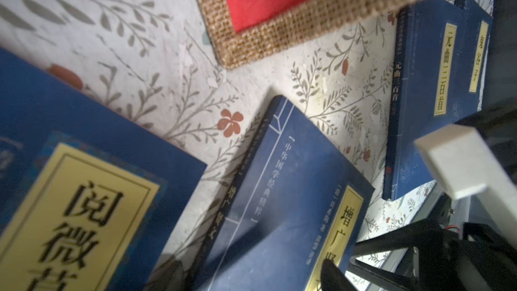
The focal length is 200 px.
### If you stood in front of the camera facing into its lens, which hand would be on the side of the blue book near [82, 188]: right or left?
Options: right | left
right

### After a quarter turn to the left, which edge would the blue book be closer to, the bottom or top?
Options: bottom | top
bottom

